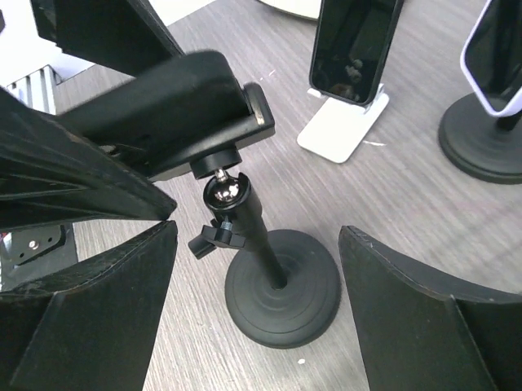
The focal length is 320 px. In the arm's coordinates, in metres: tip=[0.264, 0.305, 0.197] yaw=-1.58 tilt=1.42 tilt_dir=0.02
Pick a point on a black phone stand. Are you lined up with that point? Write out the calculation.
Black phone stand: at (281, 297)
Where the gripper would land if lowered vertically: (297, 306)
Offset right in the picture ≈ -0.014 m
Offset up in the picture ≈ 0.009 m
Picture right, in the arm's axes = (cos(yaw), sin(yaw)) = (cos(-1.58), sin(-1.58)) = (-0.009, -1.000)
Picture up, in the arm's axes = (-sin(yaw), cos(yaw)) = (1.000, -0.009)
Move = offset right · picture right + offset up · picture up = -0.014 · (-0.009, -1.000) + 0.009 · (1.000, -0.009) = (0.009, 0.014) m
Target = tip + move = (0.264, 0.305) + (0.009, 0.014) = (0.273, 0.319) m
Length of the move = √(0.009² + 0.014²) = 0.017 m
Lined up (within 0.02 m)? 0.017 < 0.02, so yes
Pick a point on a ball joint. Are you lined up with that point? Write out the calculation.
Ball joint: at (225, 191)
Where the gripper would land if lowered vertically: (297, 306)
Offset right in the picture ≈ -0.017 m
Offset up in the picture ≈ 0.028 m
Picture right, in the arm's axes = (cos(yaw), sin(yaw)) = (cos(-1.58), sin(-1.58)) = (-0.009, -1.000)
Picture up, in the arm's axes = (-sin(yaw), cos(yaw)) = (1.000, -0.009)
Move = offset right · picture right + offset up · picture up = -0.017 · (-0.009, -1.000) + 0.028 · (1.000, -0.009) = (0.028, 0.017) m
Target = tip + move = (0.264, 0.305) + (0.028, 0.017) = (0.292, 0.322) m
Length of the move = √(0.028² + 0.017²) = 0.033 m
Lined up (within 0.02 m)? 0.033 ≥ 0.02, so no
